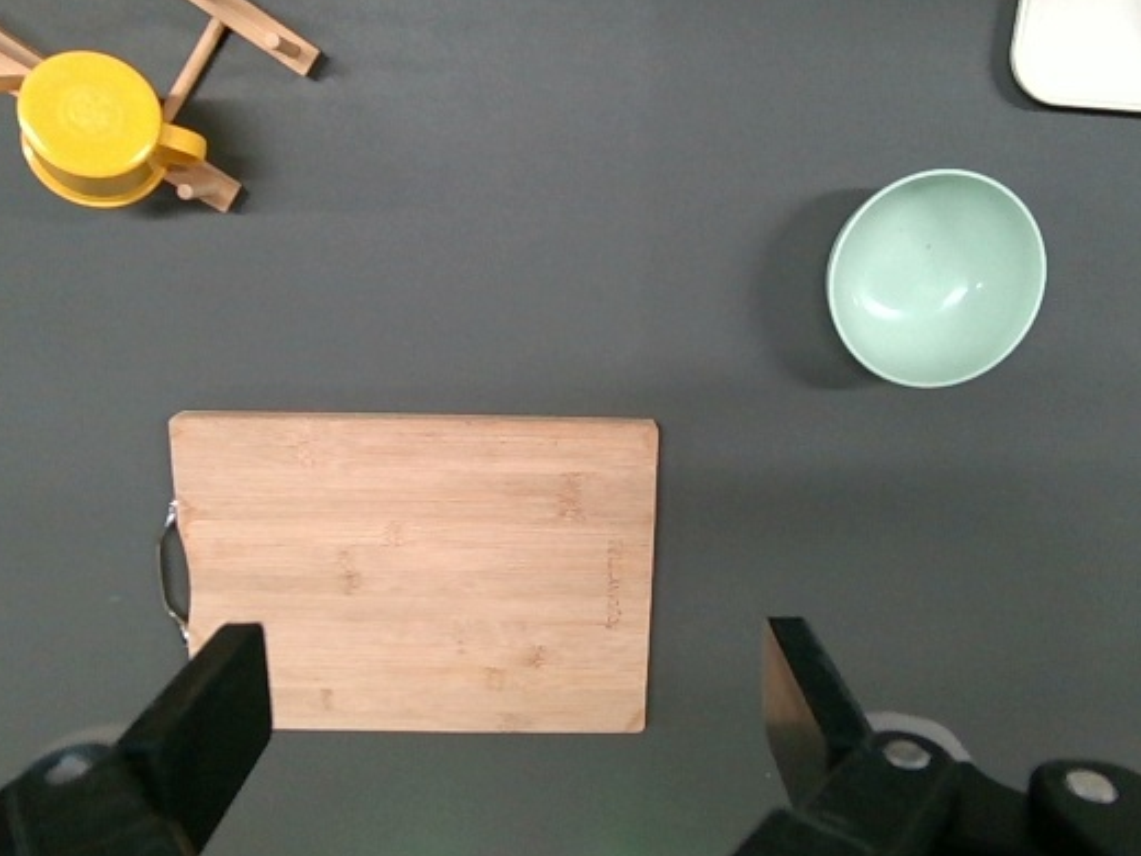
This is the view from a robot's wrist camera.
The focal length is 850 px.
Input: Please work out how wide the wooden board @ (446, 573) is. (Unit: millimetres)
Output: 325 mm
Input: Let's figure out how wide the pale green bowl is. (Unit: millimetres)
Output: 134 mm
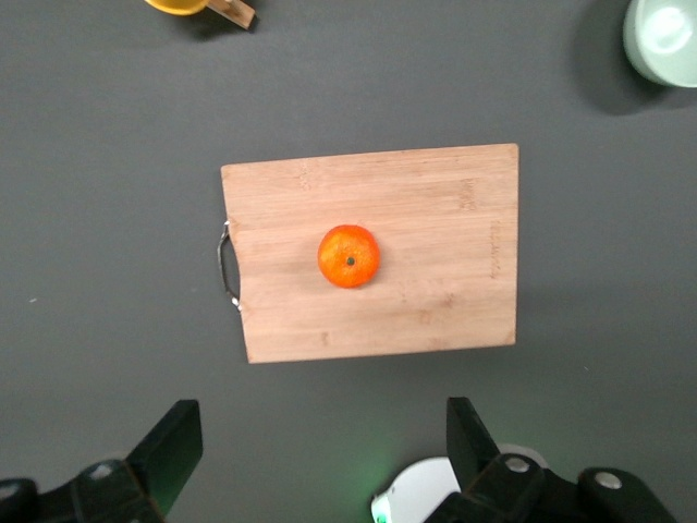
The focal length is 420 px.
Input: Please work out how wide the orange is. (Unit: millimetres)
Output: 65 mm
